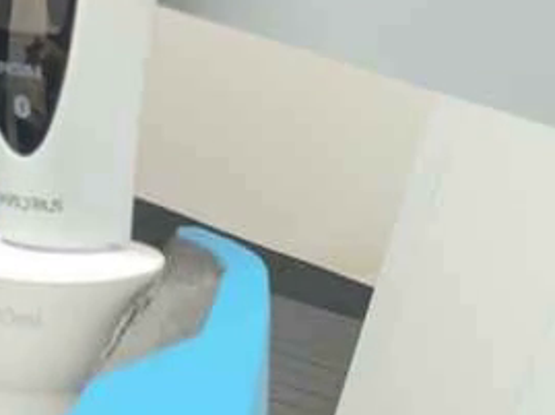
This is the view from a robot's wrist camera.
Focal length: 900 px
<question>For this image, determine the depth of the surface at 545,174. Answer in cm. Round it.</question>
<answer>33</answer>
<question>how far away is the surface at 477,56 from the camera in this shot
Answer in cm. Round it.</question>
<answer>16</answer>
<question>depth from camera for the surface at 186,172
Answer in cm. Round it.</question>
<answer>110</answer>
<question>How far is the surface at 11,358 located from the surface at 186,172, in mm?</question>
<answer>992</answer>
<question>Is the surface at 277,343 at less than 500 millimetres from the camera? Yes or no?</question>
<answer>No</answer>
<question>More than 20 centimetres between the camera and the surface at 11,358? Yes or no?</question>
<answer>No</answer>
